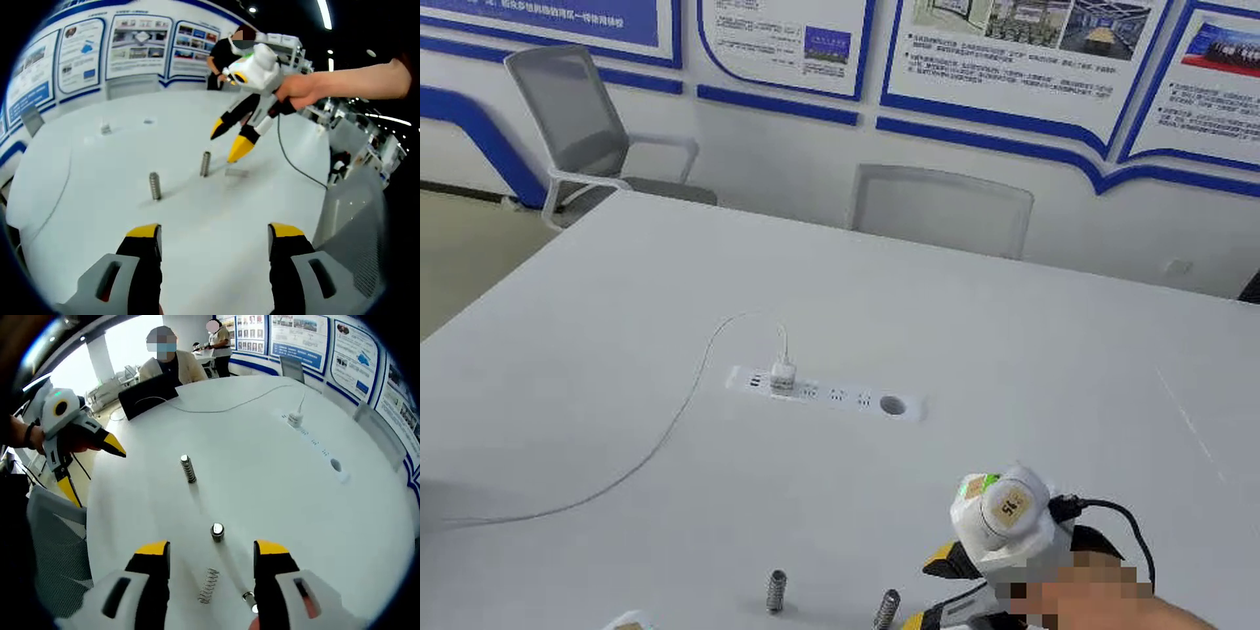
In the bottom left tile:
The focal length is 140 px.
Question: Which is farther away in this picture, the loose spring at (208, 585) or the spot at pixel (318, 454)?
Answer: the spot at pixel (318, 454)

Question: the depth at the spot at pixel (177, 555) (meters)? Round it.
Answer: 0.17 m

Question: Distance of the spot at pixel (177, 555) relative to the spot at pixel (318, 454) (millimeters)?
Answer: 364 mm

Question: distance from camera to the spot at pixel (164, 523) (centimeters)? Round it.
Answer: 20 cm

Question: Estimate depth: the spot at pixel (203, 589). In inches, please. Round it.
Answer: 6 in

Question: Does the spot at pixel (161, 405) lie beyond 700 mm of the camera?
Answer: no

